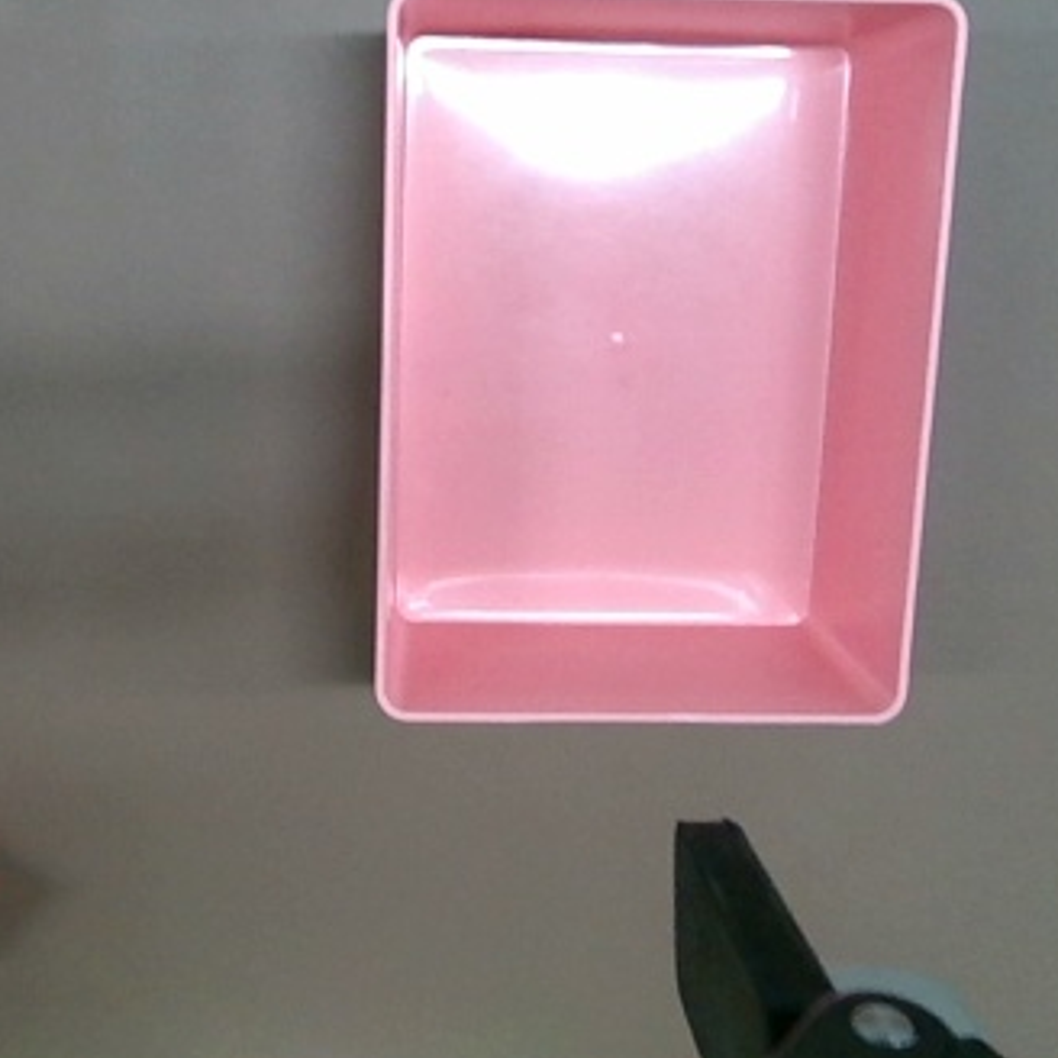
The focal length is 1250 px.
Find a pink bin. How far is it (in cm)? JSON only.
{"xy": [914, 356], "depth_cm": 55.3}
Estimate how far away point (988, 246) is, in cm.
63.0
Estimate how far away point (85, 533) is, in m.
0.65
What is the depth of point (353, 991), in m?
0.70
